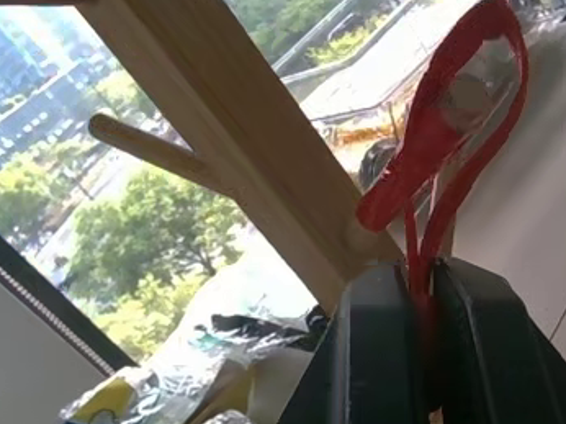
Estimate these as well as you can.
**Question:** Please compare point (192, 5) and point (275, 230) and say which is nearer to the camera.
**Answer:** point (192, 5)

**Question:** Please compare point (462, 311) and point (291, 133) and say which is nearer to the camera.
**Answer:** point (462, 311)

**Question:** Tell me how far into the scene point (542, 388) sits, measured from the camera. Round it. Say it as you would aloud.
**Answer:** six centimetres

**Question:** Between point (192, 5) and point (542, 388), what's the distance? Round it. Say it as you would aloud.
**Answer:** fourteen centimetres

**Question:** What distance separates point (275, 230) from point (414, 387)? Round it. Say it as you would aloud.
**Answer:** fourteen centimetres

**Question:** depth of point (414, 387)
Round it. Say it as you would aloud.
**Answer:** seven centimetres

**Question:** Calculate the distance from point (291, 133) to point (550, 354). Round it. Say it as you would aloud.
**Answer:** thirteen centimetres

